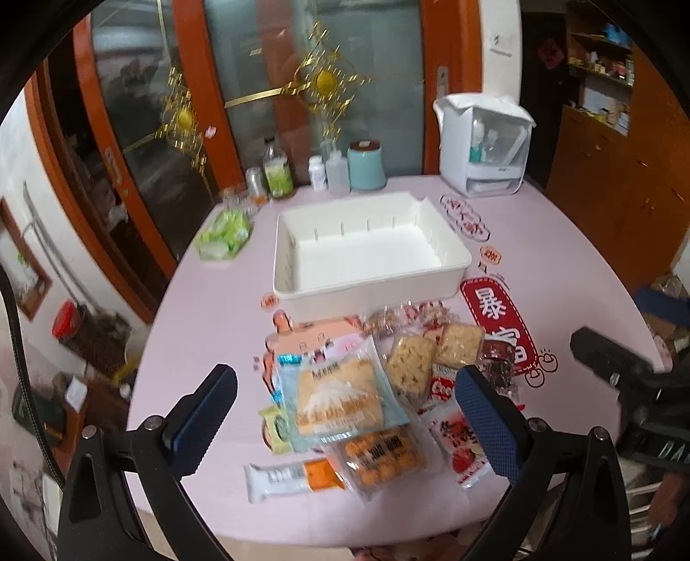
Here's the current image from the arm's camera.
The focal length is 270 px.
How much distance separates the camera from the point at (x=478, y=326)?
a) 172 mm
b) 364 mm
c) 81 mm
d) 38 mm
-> b
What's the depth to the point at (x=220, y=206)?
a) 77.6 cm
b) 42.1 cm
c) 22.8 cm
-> a
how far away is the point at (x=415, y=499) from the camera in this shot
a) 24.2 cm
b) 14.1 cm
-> a
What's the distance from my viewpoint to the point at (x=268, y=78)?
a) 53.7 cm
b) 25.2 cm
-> a
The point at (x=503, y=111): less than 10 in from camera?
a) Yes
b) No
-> b
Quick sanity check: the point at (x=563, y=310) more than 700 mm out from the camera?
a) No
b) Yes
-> a
